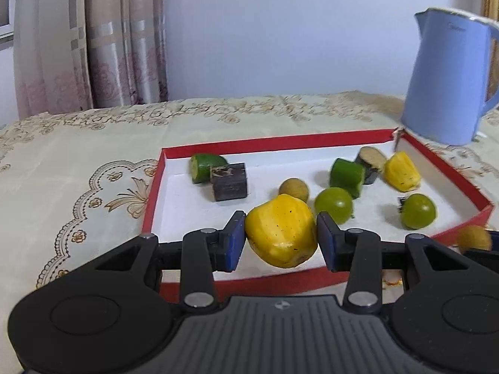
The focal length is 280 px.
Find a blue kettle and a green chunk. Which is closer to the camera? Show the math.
Blue kettle: pixel (444, 105), depth ~ 40.8 cm
Green chunk: pixel (347, 175), depth ~ 27.7 cm
Compare the depths: 27.7 < 40.8
Closer to the camera: green chunk
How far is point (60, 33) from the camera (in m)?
0.544
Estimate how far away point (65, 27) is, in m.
0.551
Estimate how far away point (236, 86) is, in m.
1.167
